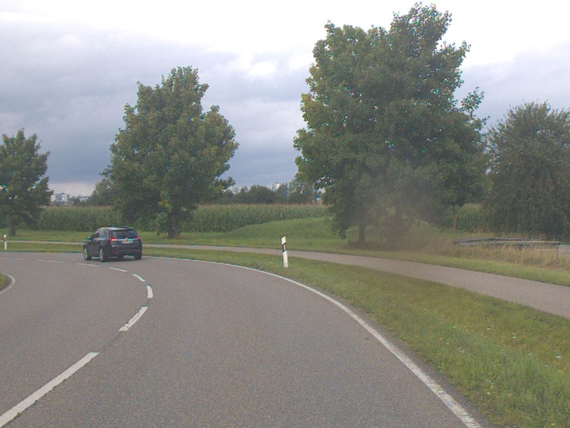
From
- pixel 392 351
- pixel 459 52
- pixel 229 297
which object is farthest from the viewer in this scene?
pixel 459 52

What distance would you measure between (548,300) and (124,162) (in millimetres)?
42904

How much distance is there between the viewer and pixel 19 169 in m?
68.3

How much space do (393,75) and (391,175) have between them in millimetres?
4338

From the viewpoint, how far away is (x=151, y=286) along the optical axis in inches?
860

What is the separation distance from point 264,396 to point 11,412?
209cm

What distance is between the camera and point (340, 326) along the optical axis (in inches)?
487

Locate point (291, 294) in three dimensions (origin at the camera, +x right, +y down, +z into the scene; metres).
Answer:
(0.14, 1.61, 18.00)

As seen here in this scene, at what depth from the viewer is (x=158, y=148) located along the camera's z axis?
56445 mm

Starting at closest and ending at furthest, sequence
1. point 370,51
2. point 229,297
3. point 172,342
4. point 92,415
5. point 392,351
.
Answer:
point 92,415 → point 392,351 → point 172,342 → point 229,297 → point 370,51

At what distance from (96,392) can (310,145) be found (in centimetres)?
3392

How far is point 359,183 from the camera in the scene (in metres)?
38.6

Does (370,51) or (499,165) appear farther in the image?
(499,165)

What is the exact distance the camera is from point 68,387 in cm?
802

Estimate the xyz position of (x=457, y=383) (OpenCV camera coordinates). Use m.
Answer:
(1.61, 1.51, 7.95)

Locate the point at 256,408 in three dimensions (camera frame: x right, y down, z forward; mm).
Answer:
(-238, 1515, 7010)

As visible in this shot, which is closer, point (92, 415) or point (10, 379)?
point (92, 415)

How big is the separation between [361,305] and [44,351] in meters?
6.50

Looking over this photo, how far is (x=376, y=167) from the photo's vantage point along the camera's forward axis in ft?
126

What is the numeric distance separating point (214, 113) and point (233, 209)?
18709mm

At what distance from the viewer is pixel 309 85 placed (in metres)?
43.7

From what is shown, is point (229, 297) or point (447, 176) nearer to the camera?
point (229, 297)

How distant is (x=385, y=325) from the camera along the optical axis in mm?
12317
